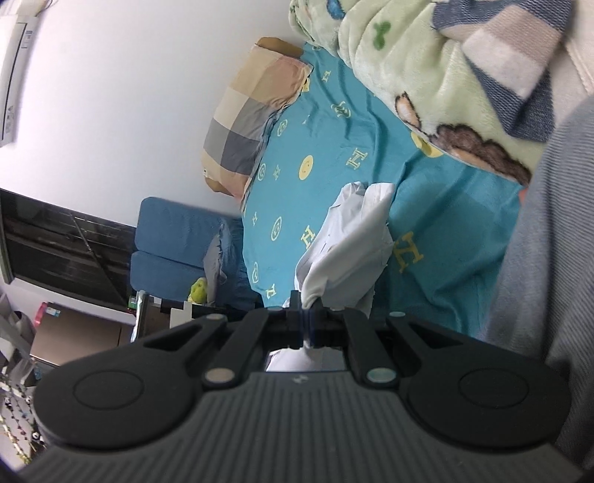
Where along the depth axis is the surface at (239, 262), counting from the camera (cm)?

133.5

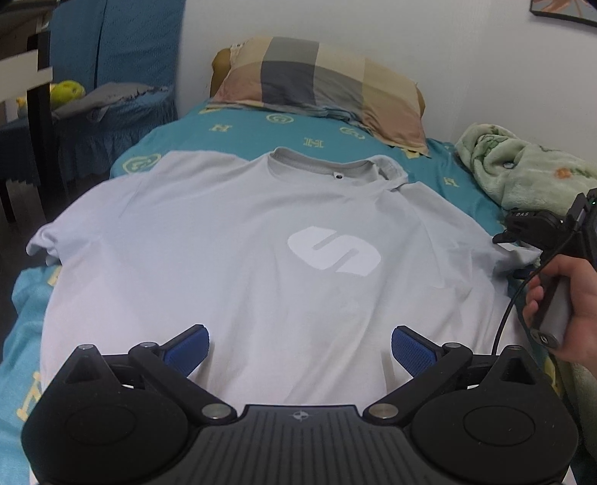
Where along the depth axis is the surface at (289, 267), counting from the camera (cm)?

25.4

